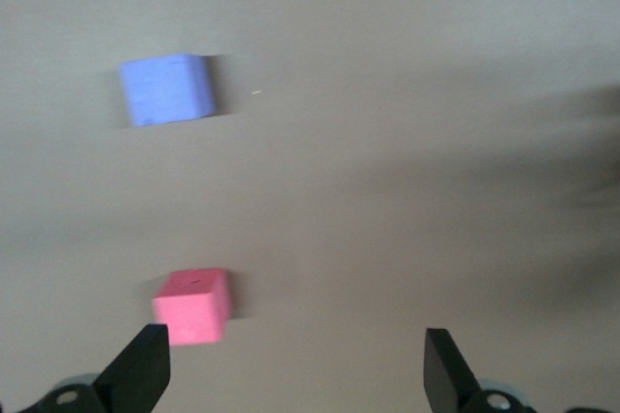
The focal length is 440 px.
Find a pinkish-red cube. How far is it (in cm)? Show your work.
Pixel: (193, 304)
Edges: (190, 270), (195, 344)
Apparent size = sqrt((195 - 190)^2 + (344 - 270)^2) = 74 px
Real size: about 8.1 cm
Distance from the camera = focal length * real size / apparent size = 440 * 8.1 / 74 = 48.2 cm
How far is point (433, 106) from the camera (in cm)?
45.6
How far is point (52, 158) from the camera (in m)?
0.463
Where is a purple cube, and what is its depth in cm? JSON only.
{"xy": [167, 90], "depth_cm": 38.9}
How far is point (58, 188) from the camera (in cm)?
47.3
